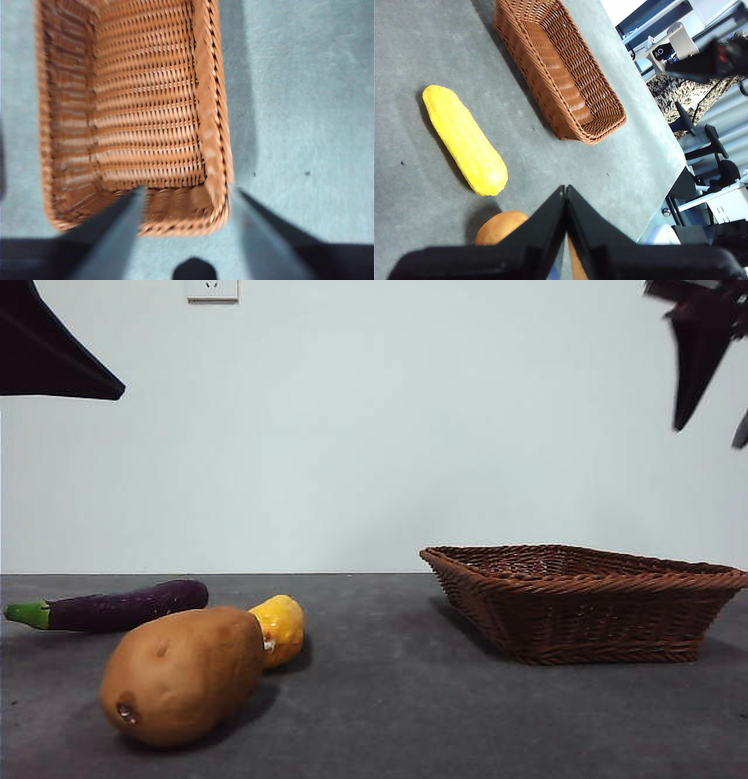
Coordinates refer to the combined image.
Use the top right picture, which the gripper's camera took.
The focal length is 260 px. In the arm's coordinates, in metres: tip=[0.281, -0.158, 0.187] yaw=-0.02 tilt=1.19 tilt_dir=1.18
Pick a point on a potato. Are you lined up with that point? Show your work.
Potato: pixel (499, 228)
Where the gripper would land if lowered vertically: (432, 265)
Gap right in the image ≈ 0.033 m
Gap up in the image ≈ 0.027 m
Image right, in the arm's axes = (cos(yaw), sin(yaw)) = (cos(-0.02), sin(-0.02)) = (1.000, -0.020)
Image up, in the arm's axes = (-sin(yaw), cos(yaw)) = (0.020, 1.000)
Move = gap right * image right + gap up * image up = 0.033 * (1.000, -0.020) + 0.027 * (0.020, 1.000) = (0.034, 0.026) m
Target = tip + move = (0.281, -0.158) + (0.034, 0.026) = (0.315, -0.132) m
Length of the move = sqrt(0.034^2 + 0.026^2) = 0.043 m
Lined up (within 0.02 m)? 0.043 >= 0.02, so no
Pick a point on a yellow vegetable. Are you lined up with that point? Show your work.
Yellow vegetable: pixel (464, 141)
Where the gripper would land if lowered vertically: (432, 265)
Gap right in the image ≈ -0.017 m (measured in the arm's xy plane; from this camera angle, the point appears right of the landing spot)
Gap up in the image ≈ 0.106 m
Image right, in the arm's axes = (cos(yaw), sin(yaw)) = (cos(-0.02), sin(-0.02)) = (1.000, -0.020)
Image up, in the arm's axes = (-sin(yaw), cos(yaw)) = (0.020, 1.000)
Move = gap right * image right + gap up * image up = -0.017 * (1.000, -0.020) + 0.106 * (0.020, 1.000) = (-0.015, 0.106) m
Target = tip + move = (0.281, -0.158) + (-0.015, 0.106) = (0.266, -0.052) m
Length of the move = sqrt((-0.015)^2 + 0.106^2) = 0.107 m
Lined up (within 0.02 m)? 0.107 >= 0.02, so no
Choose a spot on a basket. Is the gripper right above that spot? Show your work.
Basket: pixel (561, 70)
Where the gripper would land if lowered vertically: (432, 265)
Gap right in the image ≈ 0.126 m
Gap up in the image ≈ 0.377 m
Image right, in the arm's axes = (cos(yaw), sin(yaw)) = (cos(-0.02), sin(-0.02)) = (1.000, -0.020)
Image up, in the arm's axes = (-sin(yaw), cos(yaw)) = (0.020, 1.000)
Move = gap right * image right + gap up * image up = 0.126 * (1.000, -0.020) + 0.377 * (0.020, 1.000) = (0.134, 0.374) m
Target = tip + move = (0.281, -0.158) + (0.134, 0.374) = (0.415, 0.216) m
Length of the move = sqrt(0.134^2 + 0.374^2) = 0.397 m
Lined up (within 0.02 m)? 0.397 >= 0.02, so no
